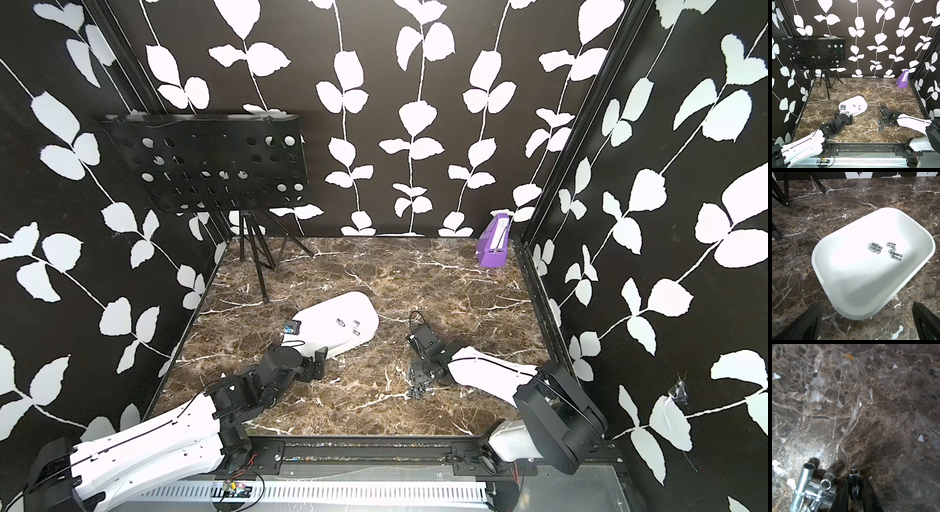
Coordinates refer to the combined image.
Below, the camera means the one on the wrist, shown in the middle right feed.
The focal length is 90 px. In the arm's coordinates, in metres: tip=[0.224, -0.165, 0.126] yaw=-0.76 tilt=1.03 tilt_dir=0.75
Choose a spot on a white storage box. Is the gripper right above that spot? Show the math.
White storage box: pixel (853, 276)
Spot straight below the gripper: (863, 311)
Offset right in the picture ≈ -0.027 m
Offset up in the picture ≈ 0.066 m
Picture right, in the arm's axes = (cos(yaw), sin(yaw)) = (cos(-0.76), sin(-0.76)) = (0.725, -0.689)
Picture up, in the arm's axes = (-sin(yaw), cos(yaw)) = (0.689, 0.725)
Move = offset right * picture right + offset up * picture up = -0.027 * (0.725, -0.689) + 0.066 * (0.689, 0.725) = (0.026, 0.066) m
Goal = tip + move = (0.224, -0.165) + (0.026, 0.066) = (0.250, -0.099) m
Length of the move = sqrt(0.026^2 + 0.066^2) = 0.071 m
Lined up (within 0.02 m)? 0.071 >= 0.02, so no
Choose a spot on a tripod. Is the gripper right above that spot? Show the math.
Tripod: pixel (773, 230)
Spot straight below the gripper: (863, 311)
Offset right in the picture ≈ -0.237 m
Offset up in the picture ≈ 0.168 m
Picture right, in the arm's axes = (cos(yaw), sin(yaw)) = (cos(-0.76), sin(-0.76)) = (0.725, -0.689)
Picture up, in the arm's axes = (-sin(yaw), cos(yaw)) = (0.689, 0.725)
Move = offset right * picture right + offset up * picture up = -0.237 * (0.725, -0.689) + 0.168 * (0.689, 0.725) = (-0.056, 0.285) m
Goal = tip + move = (0.224, -0.165) + (-0.056, 0.285) = (0.168, 0.120) m
Length of the move = sqrt((-0.056)^2 + 0.285^2) = 0.290 m
Lined up (within 0.02 m)? 0.290 >= 0.02, so no
